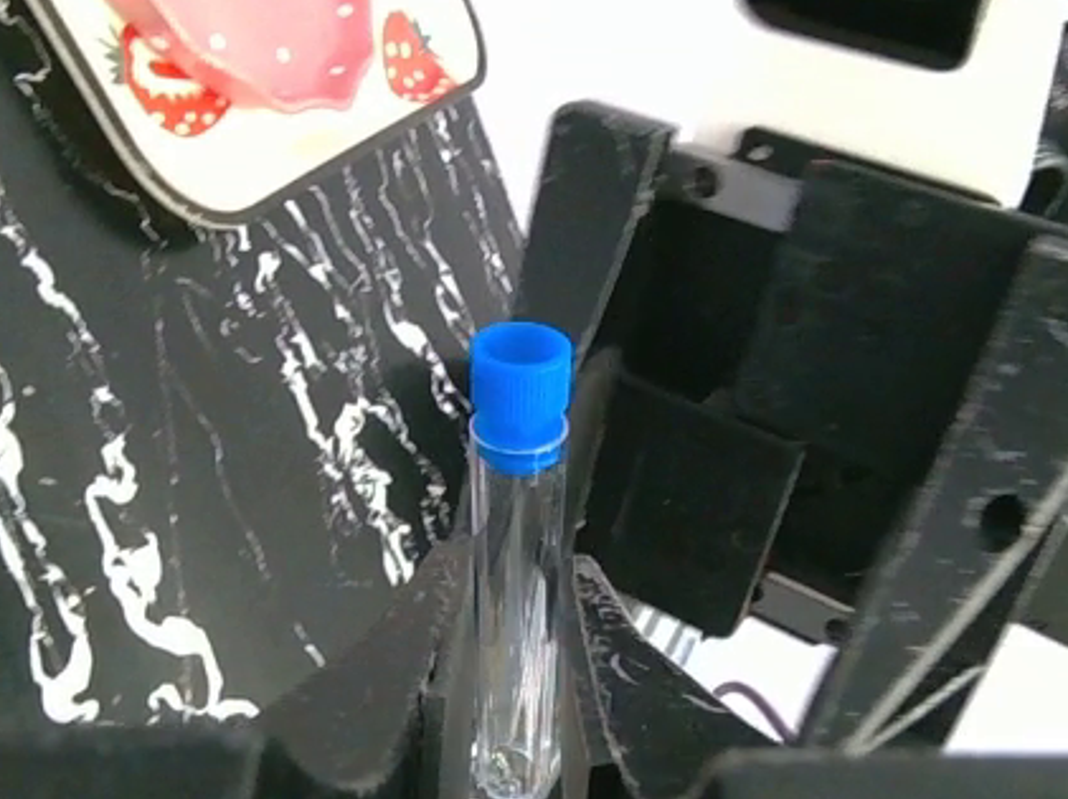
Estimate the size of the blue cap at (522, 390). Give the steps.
Actual size ≈ 1.9 cm
Edges: (522, 323), (522, 475)
Size in pixels = 475 − 323 = 152 px
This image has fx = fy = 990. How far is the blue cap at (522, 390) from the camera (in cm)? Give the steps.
Distance = focal length × actual size / size in pixels = 990 × 1.9 / 152 = 12.4 cm
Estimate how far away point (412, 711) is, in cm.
8.6
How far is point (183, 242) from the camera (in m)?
0.39
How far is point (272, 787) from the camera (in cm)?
3.6
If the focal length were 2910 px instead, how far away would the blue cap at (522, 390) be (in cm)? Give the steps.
Distance = focal length × actual size / size in pixels = 2910 × 1.9 / 152 = 36.4 cm
